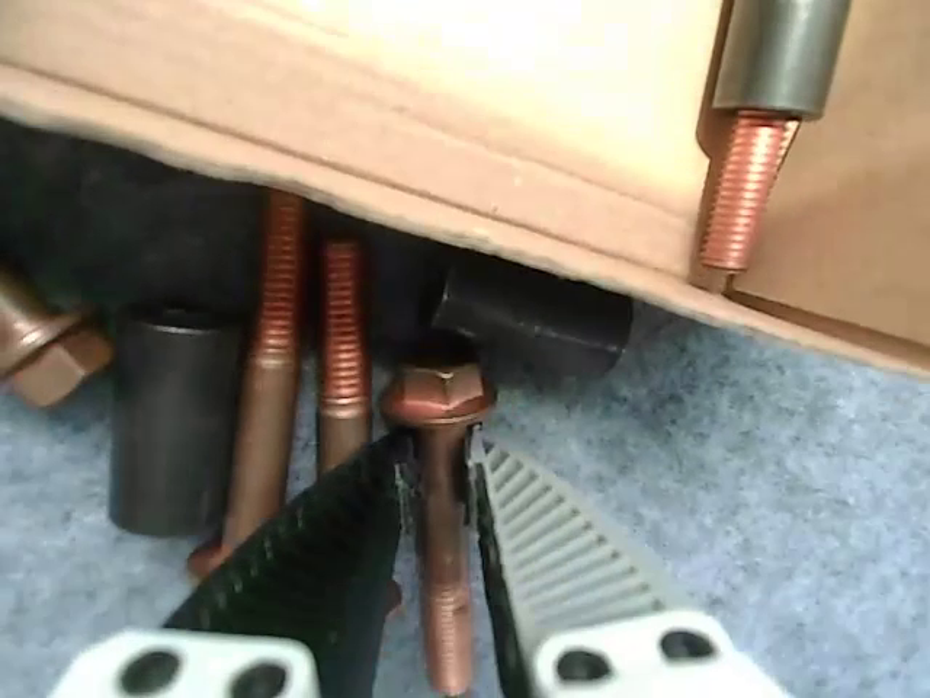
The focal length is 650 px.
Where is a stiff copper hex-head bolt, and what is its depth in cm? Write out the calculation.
Position in the image: (50, 352)
Edge pixels: (16, 391), (55, 314)
Span in the image = √((55 − 16)² + (391 − 314)²) = 86 px
Physical span ≈ 1.3 cm
Distance = focal length × physical span / span in the image = 650 × 1.3 / 86 = 9.8 cm
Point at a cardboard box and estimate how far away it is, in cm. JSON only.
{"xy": [518, 130], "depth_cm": 12.0}
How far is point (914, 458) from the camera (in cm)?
16.2
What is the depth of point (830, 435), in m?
0.154
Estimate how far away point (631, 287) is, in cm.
8.0
